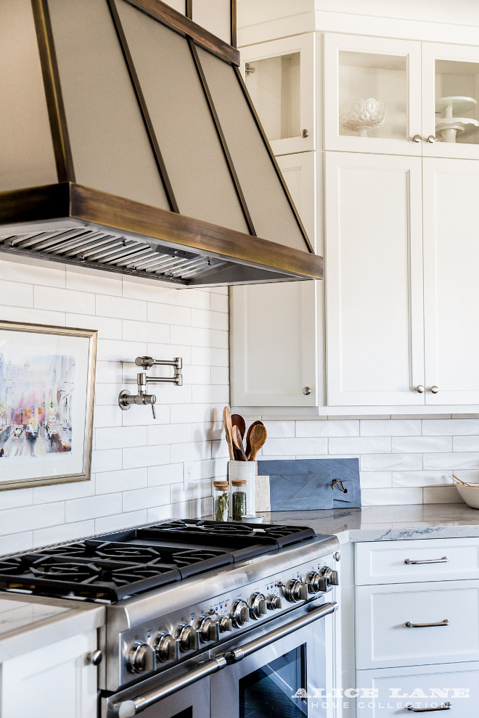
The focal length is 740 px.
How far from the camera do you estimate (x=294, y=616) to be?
2.23 meters

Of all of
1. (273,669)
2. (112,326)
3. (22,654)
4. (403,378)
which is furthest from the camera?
(403,378)

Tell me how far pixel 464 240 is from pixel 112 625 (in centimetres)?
222

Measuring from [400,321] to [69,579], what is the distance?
179cm

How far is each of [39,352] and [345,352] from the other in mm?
1313

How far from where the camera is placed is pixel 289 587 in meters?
2.17

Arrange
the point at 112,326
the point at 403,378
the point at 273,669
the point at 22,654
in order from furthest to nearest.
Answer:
the point at 403,378 → the point at 112,326 → the point at 273,669 → the point at 22,654

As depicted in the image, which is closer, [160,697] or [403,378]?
[160,697]

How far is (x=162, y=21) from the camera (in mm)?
2207

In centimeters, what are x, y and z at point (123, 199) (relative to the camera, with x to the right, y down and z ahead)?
(-25, -35, 162)

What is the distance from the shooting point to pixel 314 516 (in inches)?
120

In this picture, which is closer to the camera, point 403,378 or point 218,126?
point 218,126

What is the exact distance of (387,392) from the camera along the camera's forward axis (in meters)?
3.02

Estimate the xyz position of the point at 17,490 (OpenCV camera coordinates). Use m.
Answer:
(-0.64, 0.38, 2.12)

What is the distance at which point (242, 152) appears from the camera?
2326 mm

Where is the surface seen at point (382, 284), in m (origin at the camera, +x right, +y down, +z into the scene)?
(0.59, -0.31, 3.05)

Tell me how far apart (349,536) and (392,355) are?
0.79 m

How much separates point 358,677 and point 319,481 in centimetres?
85

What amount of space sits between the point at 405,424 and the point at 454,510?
443mm

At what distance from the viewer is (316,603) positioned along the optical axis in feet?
7.86

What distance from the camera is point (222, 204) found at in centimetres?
207

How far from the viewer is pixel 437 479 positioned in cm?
345
